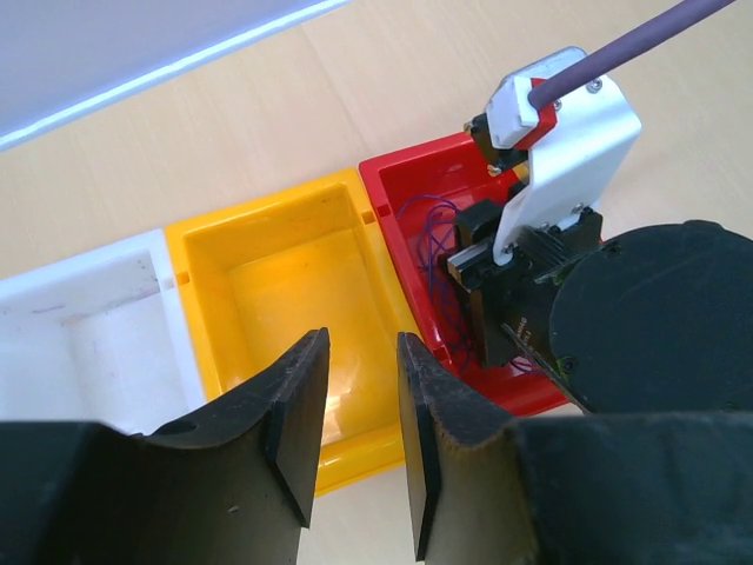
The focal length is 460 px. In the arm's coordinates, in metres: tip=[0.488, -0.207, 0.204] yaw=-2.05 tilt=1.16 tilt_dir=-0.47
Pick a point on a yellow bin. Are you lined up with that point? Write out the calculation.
Yellow bin: pixel (294, 261)
Spot straight below the gripper: (375, 381)
Offset right in the picture ≈ -0.059 m
Offset up in the picture ≈ 0.088 m
Picture right, in the arm's axes = (cos(yaw), sin(yaw)) = (cos(-2.05), sin(-2.05)) = (-0.461, -0.887)
Picture up, in the arm's axes = (-sin(yaw), cos(yaw)) = (0.887, -0.461)
Move = offset right * picture right + offset up * picture up = -0.059 * (-0.461, -0.887) + 0.088 * (0.887, -0.461) = (0.105, 0.012) m
New position = tip + move = (0.488, -0.207) + (0.105, 0.012) = (0.593, -0.195) m
Length of the move = sqrt(0.105^2 + 0.012^2) = 0.106 m
Lined up (within 0.02 m)? 0.106 >= 0.02, so no
